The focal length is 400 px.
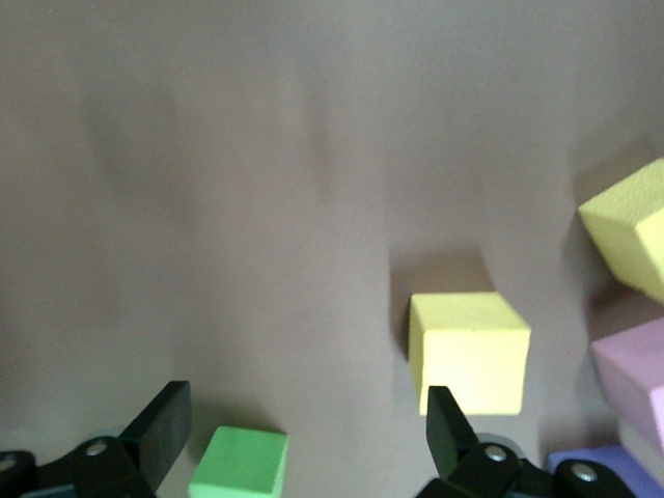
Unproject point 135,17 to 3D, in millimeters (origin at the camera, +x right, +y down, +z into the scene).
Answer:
(-125, -148, 250)

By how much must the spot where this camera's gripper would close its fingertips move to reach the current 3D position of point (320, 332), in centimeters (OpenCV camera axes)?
(-0.1, -0.2, 14.1)

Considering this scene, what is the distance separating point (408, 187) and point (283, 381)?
0.580ft

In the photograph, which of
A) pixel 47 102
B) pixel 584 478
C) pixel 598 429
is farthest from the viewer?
pixel 598 429

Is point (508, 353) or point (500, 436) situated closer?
point (508, 353)

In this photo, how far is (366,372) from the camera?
314 mm

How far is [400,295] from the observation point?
0.297 meters

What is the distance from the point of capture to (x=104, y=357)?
0.316 m

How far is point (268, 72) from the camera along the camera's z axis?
0.257 m

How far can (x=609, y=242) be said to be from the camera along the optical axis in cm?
26.3

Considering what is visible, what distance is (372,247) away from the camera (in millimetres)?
287

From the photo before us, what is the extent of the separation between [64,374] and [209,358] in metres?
0.121

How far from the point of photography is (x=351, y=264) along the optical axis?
11.45 inches

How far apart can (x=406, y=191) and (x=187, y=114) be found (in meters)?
0.155

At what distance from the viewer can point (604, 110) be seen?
0.259m

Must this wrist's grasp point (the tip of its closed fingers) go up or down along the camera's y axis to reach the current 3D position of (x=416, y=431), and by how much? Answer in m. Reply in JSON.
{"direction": "down", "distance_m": 0.083}

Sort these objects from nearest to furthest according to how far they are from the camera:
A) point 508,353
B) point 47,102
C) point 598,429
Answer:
point 508,353 → point 47,102 → point 598,429

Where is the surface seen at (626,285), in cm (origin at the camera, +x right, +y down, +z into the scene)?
(21.3, 2.4, 29.2)

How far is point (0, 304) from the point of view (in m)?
0.306

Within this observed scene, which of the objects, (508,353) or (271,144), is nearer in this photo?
(508,353)

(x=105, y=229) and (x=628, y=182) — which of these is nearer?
(x=628, y=182)

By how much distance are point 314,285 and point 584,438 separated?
25.7 cm

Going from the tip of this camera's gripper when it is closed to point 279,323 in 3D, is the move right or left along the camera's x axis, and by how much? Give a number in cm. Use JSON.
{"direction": "left", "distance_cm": 3.2}

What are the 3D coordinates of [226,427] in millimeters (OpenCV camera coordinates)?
(-89, 143, 328)

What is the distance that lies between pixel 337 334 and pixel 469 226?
0.409 feet

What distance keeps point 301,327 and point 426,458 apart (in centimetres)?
15.8

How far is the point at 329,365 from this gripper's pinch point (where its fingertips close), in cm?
15.0
